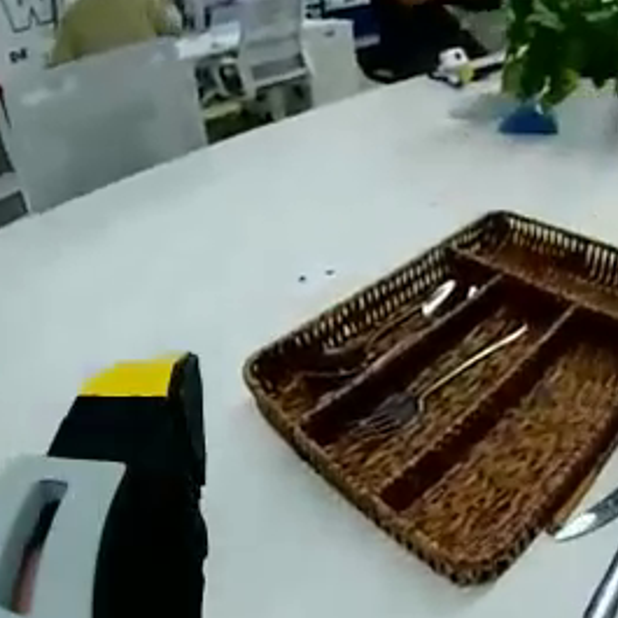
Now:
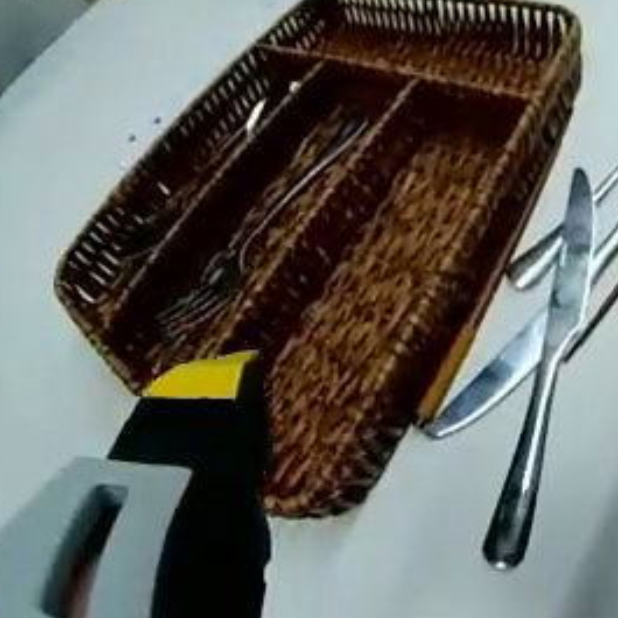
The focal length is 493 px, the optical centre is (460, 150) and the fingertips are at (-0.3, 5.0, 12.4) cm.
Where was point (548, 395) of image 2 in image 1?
out of view
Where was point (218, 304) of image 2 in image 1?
[394, 429]
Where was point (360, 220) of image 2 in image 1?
[520, 393]
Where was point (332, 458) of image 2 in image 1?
[481, 544]
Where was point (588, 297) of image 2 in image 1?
out of view
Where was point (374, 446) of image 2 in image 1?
[515, 541]
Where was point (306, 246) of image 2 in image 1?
[490, 403]
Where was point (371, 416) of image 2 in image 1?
[516, 522]
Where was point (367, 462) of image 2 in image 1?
[508, 550]
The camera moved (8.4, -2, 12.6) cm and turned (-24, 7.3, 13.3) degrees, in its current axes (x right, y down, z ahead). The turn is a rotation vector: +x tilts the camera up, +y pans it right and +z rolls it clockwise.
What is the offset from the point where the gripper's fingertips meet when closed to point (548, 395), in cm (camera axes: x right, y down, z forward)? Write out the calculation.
Match in image 1: out of view, so can't triangulate
Depth ≈ 21.3 cm
Right of the camera ≈ 4.2 cm
Down from the camera ≈ 11.7 cm
Offset = (right, down, depth) - fingertips = (4.2, 11.7, 21.3) - (-0.3, 5.0, 12.4) = (4.5, 6.7, 8.9) cm
Between the fingers? no
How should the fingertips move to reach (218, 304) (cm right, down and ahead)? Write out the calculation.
Match in image 1: (394, 429)
Lens distortion: too large to triangulate
Depth ≈ 26.7 cm
Right of the camera ≈ -15.0 cm
Down from the camera ≈ 9.5 cm
Offset = (right, down, depth) - fingertips = (-15.0, 9.5, 26.7) - (-0.3, 5.0, 12.4) = (-14.7, 4.5, 14.3) cm
Between the fingers? no
